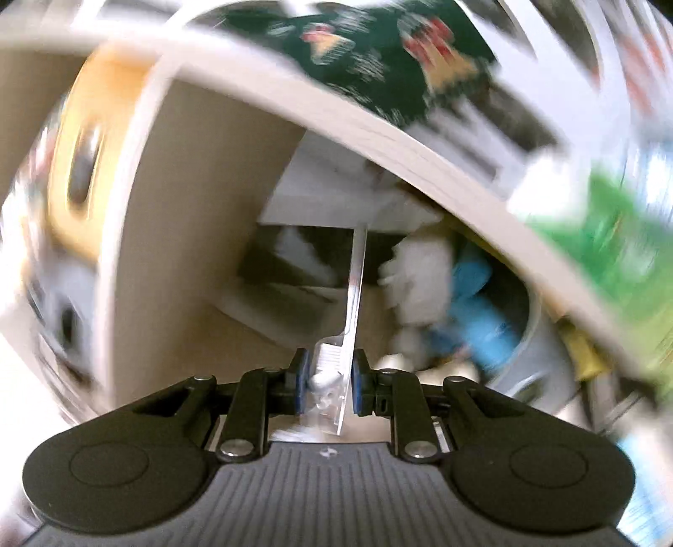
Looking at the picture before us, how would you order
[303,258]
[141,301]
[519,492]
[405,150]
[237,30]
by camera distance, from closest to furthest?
[519,492], [405,150], [141,301], [237,30], [303,258]

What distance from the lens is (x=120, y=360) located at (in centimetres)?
24.0

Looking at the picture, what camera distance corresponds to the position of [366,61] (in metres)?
0.280

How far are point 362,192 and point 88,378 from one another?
0.531 metres

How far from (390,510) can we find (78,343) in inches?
13.84

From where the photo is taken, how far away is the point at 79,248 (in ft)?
0.740

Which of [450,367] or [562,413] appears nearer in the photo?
[562,413]

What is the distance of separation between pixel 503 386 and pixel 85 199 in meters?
0.332

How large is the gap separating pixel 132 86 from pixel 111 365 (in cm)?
23.0

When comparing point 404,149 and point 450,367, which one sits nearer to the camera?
point 404,149

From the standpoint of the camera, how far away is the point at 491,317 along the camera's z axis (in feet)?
0.870

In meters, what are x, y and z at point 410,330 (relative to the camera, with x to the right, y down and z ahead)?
(0.093, 0.054, 0.343)

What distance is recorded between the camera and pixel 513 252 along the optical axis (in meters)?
0.113

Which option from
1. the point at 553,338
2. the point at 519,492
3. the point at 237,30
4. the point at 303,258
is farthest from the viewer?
the point at 303,258

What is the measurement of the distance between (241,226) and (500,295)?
330mm

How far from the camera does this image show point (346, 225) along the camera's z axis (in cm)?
61.0

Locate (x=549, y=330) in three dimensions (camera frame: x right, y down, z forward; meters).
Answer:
(0.132, 0.028, 0.151)

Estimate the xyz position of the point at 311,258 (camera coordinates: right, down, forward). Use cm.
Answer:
(-3.7, -5.3, 68.1)

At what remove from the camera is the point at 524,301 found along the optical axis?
0.227 m

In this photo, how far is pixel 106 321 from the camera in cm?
18.9

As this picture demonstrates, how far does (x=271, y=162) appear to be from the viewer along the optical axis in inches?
14.17

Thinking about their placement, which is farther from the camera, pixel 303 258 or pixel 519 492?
pixel 303 258

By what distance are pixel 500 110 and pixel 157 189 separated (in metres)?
0.427
